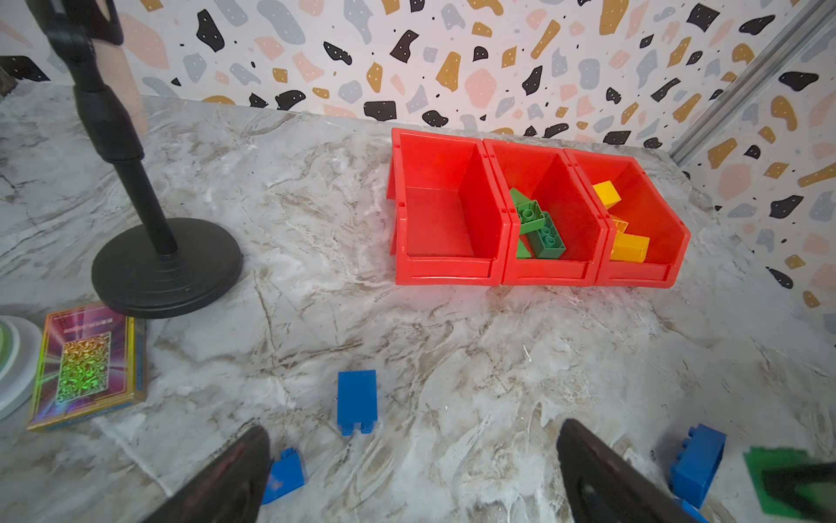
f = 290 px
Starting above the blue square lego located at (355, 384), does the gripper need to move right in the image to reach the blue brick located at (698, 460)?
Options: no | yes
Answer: yes
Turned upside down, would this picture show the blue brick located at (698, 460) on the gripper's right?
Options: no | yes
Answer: no
